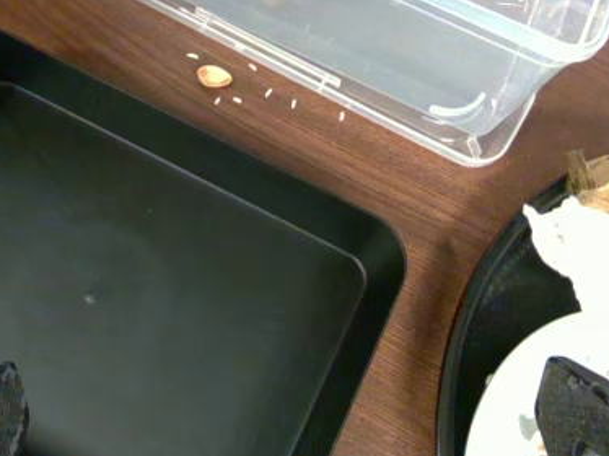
Compared to the black rectangular tray at (21, 223), is the small black tray at (518, 297) more to the left or to the right in this photo?
right

If the gripper were moved 12 in forward, would its fingertips pass beyond the small black tray at (518, 297)?
yes

Say whether the small black tray at (518, 297) appears up or down from the black rectangular tray at (21, 223) in the image.
down

Would a 3.6 in advance along the gripper axis move the fingertips beyond the level of the black rectangular tray at (21, 223)?
no

